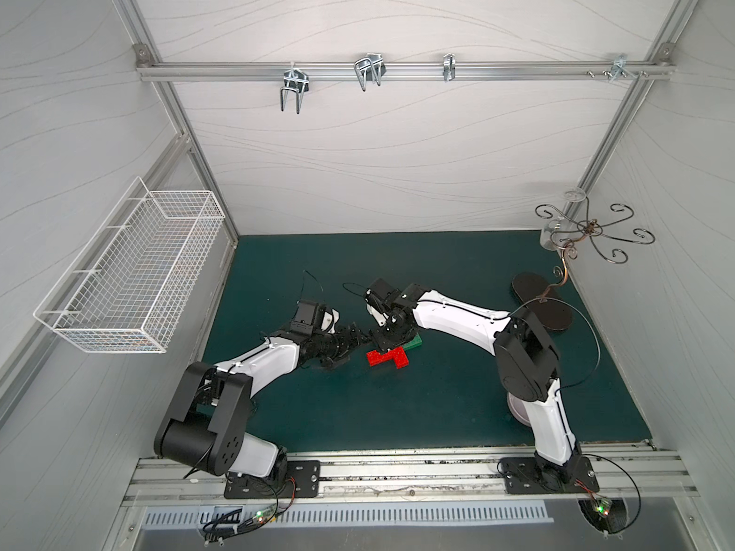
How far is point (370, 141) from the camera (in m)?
0.978
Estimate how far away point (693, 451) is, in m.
0.754
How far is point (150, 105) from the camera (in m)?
0.833
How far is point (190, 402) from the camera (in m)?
0.454
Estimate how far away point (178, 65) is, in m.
0.813
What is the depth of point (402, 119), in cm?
93.8
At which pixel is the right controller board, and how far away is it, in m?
(609, 515), 0.735 m
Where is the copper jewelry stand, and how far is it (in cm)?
(547, 302), 104.0 cm
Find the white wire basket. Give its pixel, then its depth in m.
(131, 284), 0.703 m
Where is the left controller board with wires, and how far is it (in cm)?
(216, 528), 69.1 cm
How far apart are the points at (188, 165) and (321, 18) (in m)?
0.555
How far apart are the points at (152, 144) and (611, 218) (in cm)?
112.9
